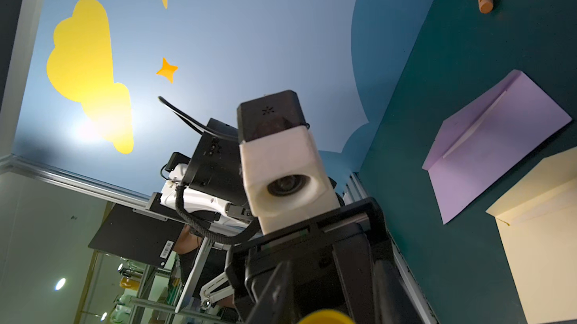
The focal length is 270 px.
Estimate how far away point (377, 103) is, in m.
0.788
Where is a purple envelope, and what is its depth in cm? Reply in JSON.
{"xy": [490, 134], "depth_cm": 39.8}
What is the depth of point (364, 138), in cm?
80.5
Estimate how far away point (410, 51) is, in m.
0.764
